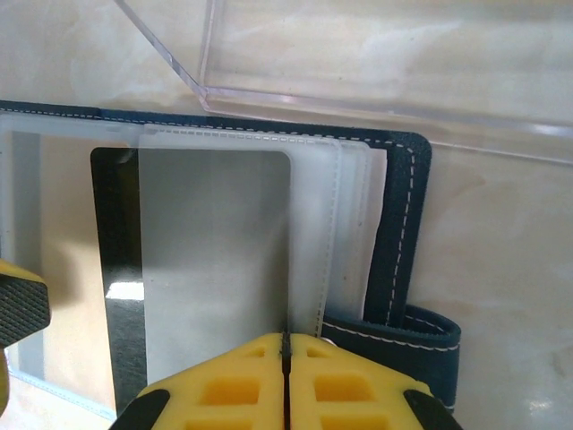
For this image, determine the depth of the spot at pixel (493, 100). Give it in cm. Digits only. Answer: 7.7
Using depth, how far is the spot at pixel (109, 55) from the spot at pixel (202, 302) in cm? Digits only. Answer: 8.4
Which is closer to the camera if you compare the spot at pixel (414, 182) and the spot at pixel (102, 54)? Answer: spot at pixel (414, 182)
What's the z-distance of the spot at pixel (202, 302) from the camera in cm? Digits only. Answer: 9.6
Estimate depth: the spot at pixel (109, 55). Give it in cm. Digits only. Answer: 11.3
